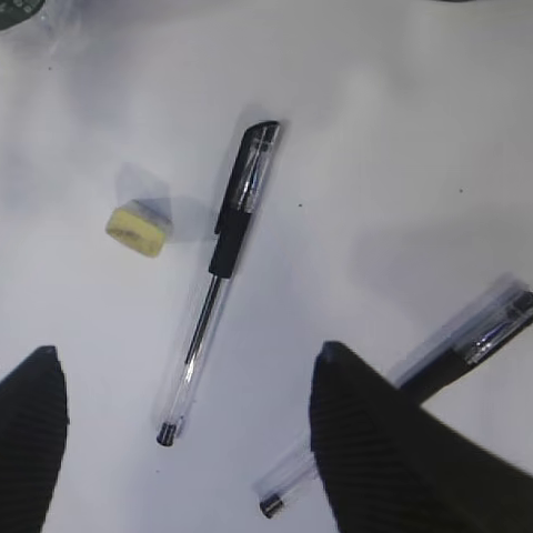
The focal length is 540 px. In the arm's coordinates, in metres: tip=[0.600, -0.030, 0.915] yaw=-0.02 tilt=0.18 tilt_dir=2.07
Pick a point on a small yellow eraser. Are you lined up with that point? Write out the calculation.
Small yellow eraser: at (137, 227)
Going straight down, the gripper lands at: (204, 229)
Error right in the image ≈ -0.024 m
Error up in the image ≈ 0.009 m
Image right, in the arm's axes = (cos(yaw), sin(yaw)) = (cos(-0.02), sin(-0.02)) = (1.000, -0.020)
Image up, in the arm's axes = (-sin(yaw), cos(yaw)) = (0.020, 1.000)
Move = error right × image right + error up × image up = -0.024 × (1.000, -0.020) + 0.009 × (0.020, 1.000) = (-0.024, 0.009) m
New position = tip + move = (0.600, -0.030) + (-0.024, 0.009) = (0.576, -0.021) m
Distance to move = √((-0.024)² + 0.009²) = 0.026 m
Lined up (within 0.02 m)? 0.026 ≥ 0.02, so no
